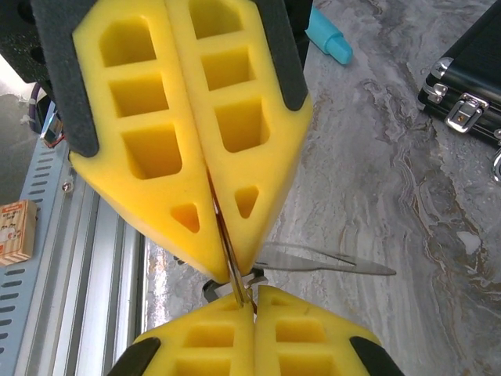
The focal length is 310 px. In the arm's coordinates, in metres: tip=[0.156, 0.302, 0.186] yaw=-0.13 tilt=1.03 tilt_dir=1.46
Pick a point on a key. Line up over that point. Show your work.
Key: at (225, 236)
Spot straight below the gripper: (255, 304)
Offset right in the image: about -0.006 m
Offset up in the image: about 0.005 m
Image right, in the arm's axes = (cos(yaw), sin(yaw)) = (cos(-0.13), sin(-0.13)) = (0.992, -0.130)
Image up, in the arm's axes = (-sin(yaw), cos(yaw)) = (0.130, 0.992)
Move = offset right * image right + offset up * image up = -0.006 * (0.992, -0.130) + 0.005 * (0.130, 0.992) = (-0.005, 0.006) m
Target = tip + move = (0.156, 0.302) + (-0.005, 0.006) = (0.151, 0.308) m
Length of the move = sqrt((-0.005)^2 + 0.006^2) = 0.008 m
Lined up before moving (within 0.02 m)? 0.008 < 0.02, so yes
